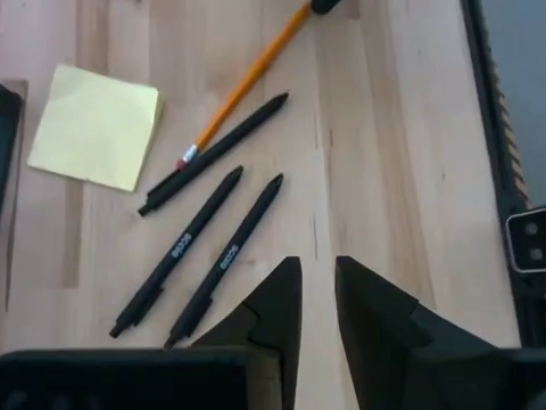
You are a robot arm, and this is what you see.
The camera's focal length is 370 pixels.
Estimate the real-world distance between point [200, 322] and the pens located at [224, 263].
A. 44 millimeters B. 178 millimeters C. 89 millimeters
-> A. 44 millimeters
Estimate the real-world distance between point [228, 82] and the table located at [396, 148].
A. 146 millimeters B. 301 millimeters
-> A. 146 millimeters
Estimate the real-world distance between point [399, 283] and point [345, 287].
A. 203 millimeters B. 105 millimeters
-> A. 203 millimeters
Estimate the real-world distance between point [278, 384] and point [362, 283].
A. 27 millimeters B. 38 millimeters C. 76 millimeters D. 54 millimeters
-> B. 38 millimeters
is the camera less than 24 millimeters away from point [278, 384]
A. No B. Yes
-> A. No
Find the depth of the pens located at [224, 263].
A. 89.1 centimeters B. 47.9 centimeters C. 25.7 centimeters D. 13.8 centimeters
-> C. 25.7 centimeters
